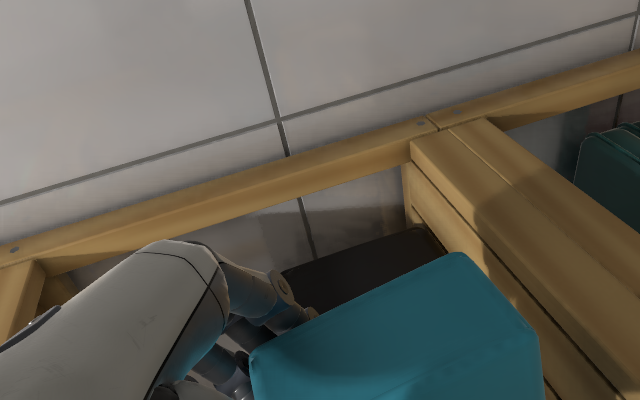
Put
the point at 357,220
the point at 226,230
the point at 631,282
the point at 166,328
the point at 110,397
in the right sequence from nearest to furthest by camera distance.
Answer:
1. the point at 110,397
2. the point at 166,328
3. the point at 631,282
4. the point at 226,230
5. the point at 357,220

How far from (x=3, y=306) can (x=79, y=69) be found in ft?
0.490

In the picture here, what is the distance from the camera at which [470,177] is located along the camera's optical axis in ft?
0.989

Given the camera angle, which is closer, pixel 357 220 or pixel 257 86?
pixel 257 86

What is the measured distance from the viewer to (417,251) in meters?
0.343

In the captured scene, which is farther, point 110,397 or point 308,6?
point 308,6

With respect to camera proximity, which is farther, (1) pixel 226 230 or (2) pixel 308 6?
(1) pixel 226 230

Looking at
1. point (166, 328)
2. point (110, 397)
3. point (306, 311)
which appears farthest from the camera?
point (306, 311)

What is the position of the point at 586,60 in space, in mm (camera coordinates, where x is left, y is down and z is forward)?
(-219, -115, 394)

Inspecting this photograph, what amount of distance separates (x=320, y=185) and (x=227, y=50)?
11.3cm

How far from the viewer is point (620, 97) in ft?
1.403

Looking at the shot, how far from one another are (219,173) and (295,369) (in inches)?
8.83

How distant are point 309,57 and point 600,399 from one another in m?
0.256

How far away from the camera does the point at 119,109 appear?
1.026 feet

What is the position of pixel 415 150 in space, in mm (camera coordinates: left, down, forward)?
(-68, -35, 342)

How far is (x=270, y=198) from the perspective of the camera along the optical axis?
344 millimetres

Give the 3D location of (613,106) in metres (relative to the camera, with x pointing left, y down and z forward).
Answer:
(-0.263, -0.084, 0.430)

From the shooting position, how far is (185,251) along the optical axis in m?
0.129

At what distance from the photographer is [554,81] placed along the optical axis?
375 millimetres

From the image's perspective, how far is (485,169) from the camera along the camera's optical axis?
1.001ft

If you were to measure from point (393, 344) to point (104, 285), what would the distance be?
0.088 meters

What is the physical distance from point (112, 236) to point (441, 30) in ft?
0.893

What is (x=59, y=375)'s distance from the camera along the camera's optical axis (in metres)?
0.077
